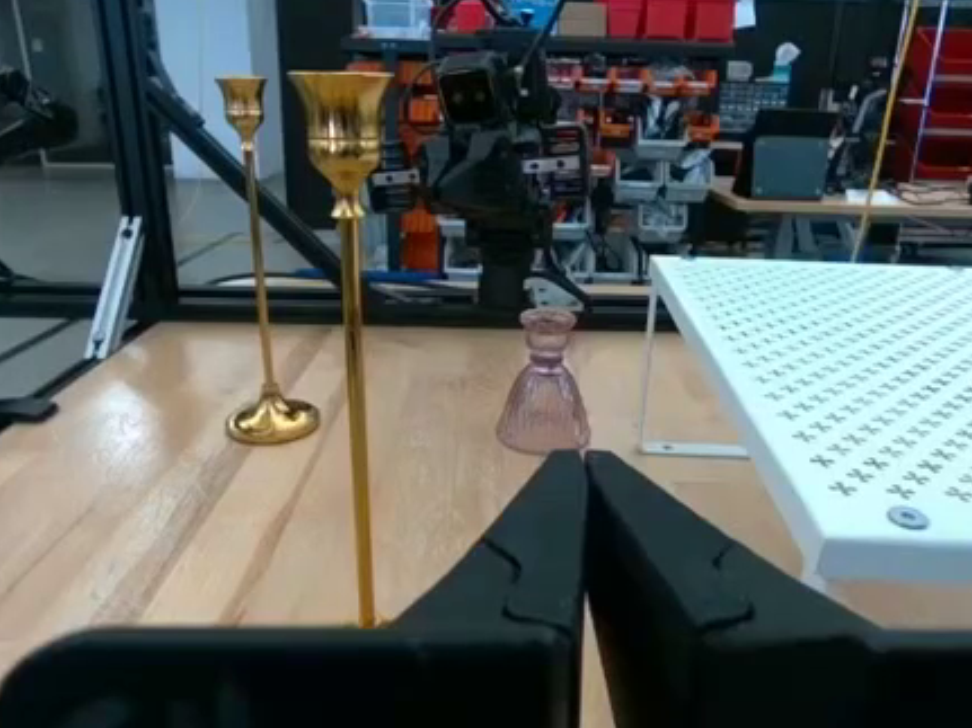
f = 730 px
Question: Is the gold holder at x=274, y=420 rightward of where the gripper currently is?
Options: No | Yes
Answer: No

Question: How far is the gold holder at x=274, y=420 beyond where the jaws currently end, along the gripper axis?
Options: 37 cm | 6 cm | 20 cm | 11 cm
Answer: 37 cm

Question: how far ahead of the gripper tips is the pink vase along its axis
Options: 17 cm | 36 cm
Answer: 36 cm

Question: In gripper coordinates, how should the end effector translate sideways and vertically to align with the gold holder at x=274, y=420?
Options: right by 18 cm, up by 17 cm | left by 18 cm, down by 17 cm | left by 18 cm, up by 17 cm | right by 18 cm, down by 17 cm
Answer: left by 18 cm, down by 17 cm

